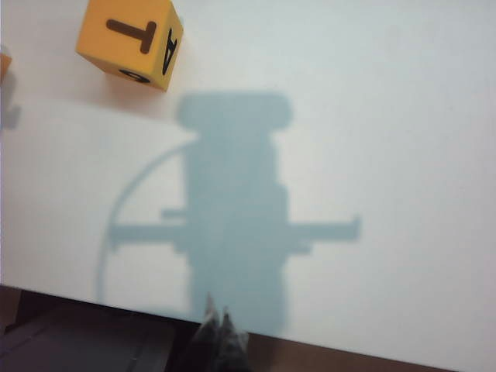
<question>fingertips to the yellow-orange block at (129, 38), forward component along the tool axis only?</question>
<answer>About 0.180m along the axis.</answer>
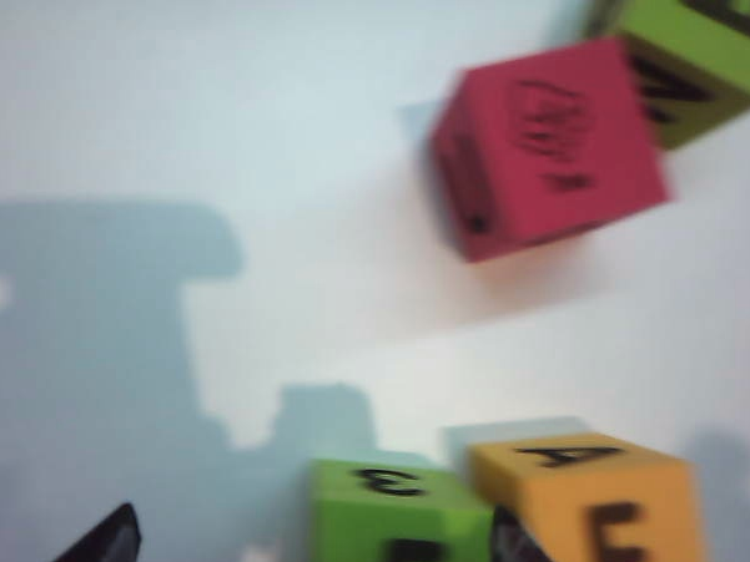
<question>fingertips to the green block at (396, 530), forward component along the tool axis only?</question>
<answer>About 0.039m along the axis.</answer>
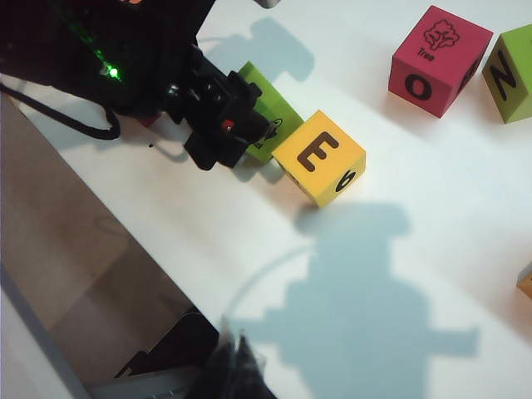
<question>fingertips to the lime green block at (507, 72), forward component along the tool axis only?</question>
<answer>About 0.225m along the axis.</answer>
